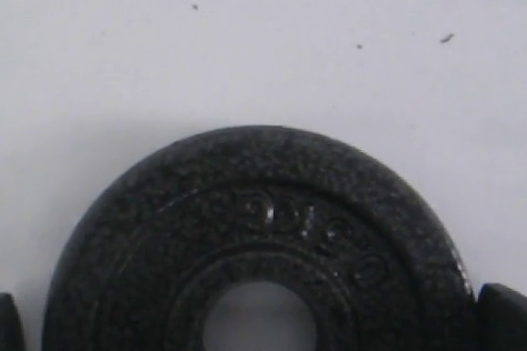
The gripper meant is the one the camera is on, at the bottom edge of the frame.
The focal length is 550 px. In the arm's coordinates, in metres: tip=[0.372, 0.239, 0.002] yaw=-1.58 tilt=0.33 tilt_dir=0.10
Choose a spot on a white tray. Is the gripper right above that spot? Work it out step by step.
White tray: pixel (225, 39)
Spot straight below the gripper: (252, 335)
Error right in the image: about -0.008 m
Error up in the image: about 0.065 m
Image right, in the arm's axes = (cos(yaw), sin(yaw)) = (cos(-1.58), sin(-1.58)) = (-0.009, -1.000)
Image up, in the arm's axes = (-sin(yaw), cos(yaw)) = (1.000, -0.009)
Move = error right * image right + error up * image up = -0.008 * (-0.009, -1.000) + 0.065 * (1.000, -0.009) = (0.065, 0.007) m
Goal = tip + move = (0.372, 0.239) + (0.065, 0.007) = (0.437, 0.246) m
Length of the move = sqrt(0.065^2 + 0.007^2) = 0.065 m
Lined up (within 0.02 m)? 0.065 >= 0.02, so no
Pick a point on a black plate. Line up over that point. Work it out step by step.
Black plate: pixel (259, 316)
Spot straight below the gripper: (252, 335)
Error right in the image: about 0.002 m
Error up in the image: about 0.005 m
Image right, in the arm's axes = (cos(yaw), sin(yaw)) = (cos(-1.58), sin(-1.58)) = (-0.009, -1.000)
Image up, in the arm's axes = (-sin(yaw), cos(yaw)) = (1.000, -0.009)
Move = error right * image right + error up * image up = 0.002 * (-0.009, -1.000) + 0.005 * (1.000, -0.009) = (0.005, -0.002) m
Goal = tip + move = (0.372, 0.239) + (0.005, -0.002) = (0.377, 0.237) m
Length of the move = sqrt(0.005^2 + (-0.002)^2) = 0.005 m
Already lined up (within 0.02 m)? 0.005 < 0.02, so yes
